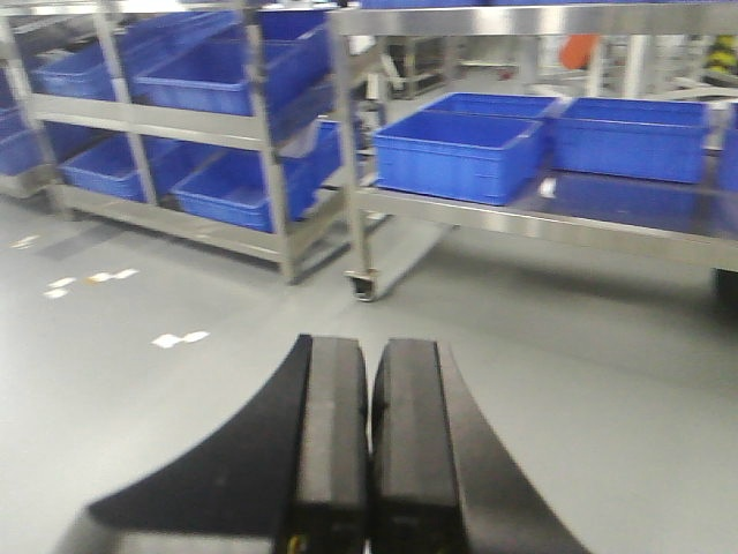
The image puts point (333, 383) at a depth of 0.3 feet.
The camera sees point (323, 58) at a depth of 6.8 feet.
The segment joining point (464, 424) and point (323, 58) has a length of 6.9 feet.
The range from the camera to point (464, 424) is 0.3 feet.
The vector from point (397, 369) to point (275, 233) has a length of 6.3 feet.
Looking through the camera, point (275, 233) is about 6.6 feet away.
